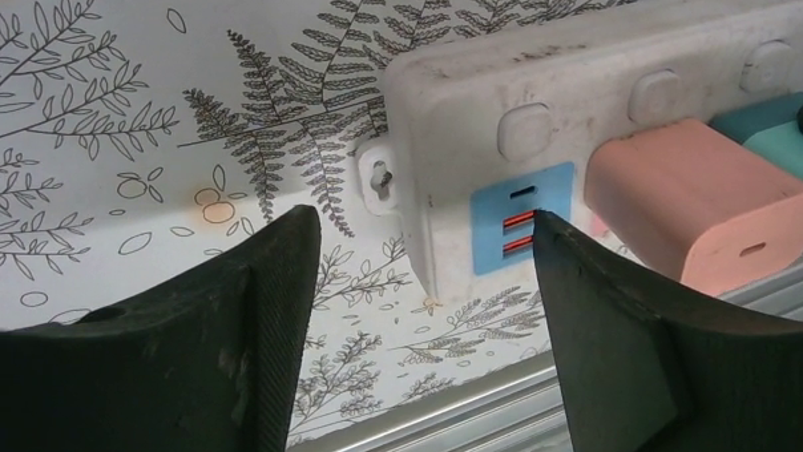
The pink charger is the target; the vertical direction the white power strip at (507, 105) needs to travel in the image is down.
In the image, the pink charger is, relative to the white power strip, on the right.
